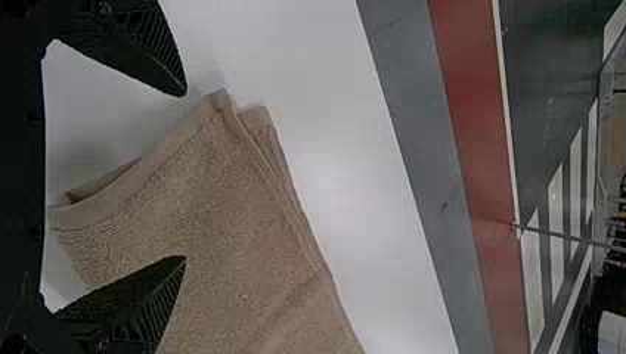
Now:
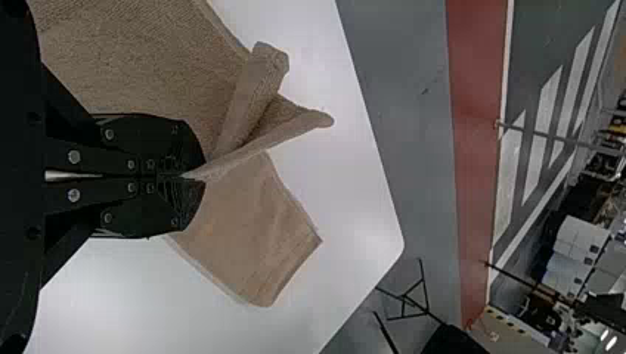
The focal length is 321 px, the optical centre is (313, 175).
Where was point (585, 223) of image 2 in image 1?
[625, 319]
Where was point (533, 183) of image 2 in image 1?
[560, 278]
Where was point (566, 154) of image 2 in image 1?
[584, 245]
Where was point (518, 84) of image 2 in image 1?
[527, 185]
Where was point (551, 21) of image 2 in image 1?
[544, 128]
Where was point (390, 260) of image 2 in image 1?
out of view
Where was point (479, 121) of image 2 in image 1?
[496, 223]
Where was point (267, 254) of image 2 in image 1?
out of view
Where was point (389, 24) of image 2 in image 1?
[406, 151]
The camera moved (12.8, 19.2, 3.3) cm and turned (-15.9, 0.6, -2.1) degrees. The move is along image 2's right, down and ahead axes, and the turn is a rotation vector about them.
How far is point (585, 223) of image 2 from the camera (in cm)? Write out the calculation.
Match in image 1: (625, 319)
Lens distortion: small
Corrected for the turn = (625, 319) rotated by (15.9, -0.6, 2.1) degrees = (590, 231)
Shift in y = 231 - 223 = 8 px, too small to triangulate
Depth by eye ~ 685.9 cm
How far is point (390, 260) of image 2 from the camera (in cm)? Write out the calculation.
Match in image 1: out of view, so can't triangulate
Depth by eye ~ 86.4 cm
